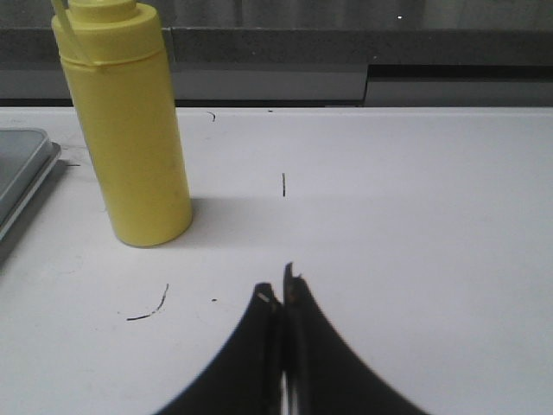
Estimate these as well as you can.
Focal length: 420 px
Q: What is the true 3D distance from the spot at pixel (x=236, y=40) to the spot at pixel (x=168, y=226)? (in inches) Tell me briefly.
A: ~10.0 inches
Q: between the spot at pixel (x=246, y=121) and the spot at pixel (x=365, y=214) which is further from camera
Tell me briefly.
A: Farther: the spot at pixel (x=246, y=121)
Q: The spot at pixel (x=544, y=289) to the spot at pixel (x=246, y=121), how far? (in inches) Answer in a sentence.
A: My estimate is 13.1 inches.
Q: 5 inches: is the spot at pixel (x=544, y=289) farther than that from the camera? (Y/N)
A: Y.
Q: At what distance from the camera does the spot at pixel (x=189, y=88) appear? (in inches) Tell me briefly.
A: Looks like 20.2 inches.
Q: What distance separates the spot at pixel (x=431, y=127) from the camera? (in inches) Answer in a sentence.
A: The depth is 19.1 inches.
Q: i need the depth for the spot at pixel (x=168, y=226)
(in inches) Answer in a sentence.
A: I'd estimate 12.3 inches.
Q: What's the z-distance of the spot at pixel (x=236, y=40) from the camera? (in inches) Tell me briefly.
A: Somewhere near 18.5 inches.
